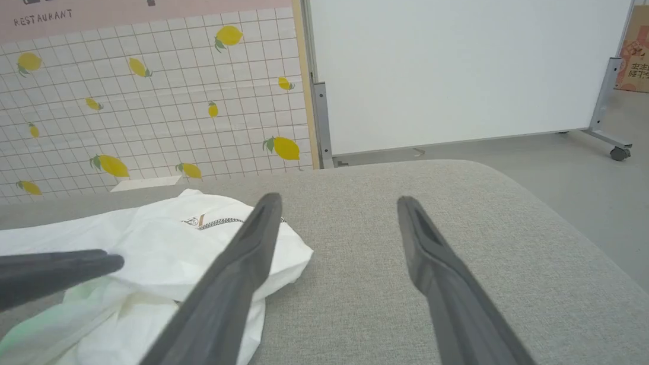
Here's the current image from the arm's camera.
Compute the norm of the vector from pixel [313, 279] to pixel [143, 47]. Use centimeters. 87.8 centimetres
200 centimetres: is pixel [548, 158] farther than that from the camera? No
Determine whether pixel [302, 202] is located at a distance greater than 60 centimetres from the camera. No
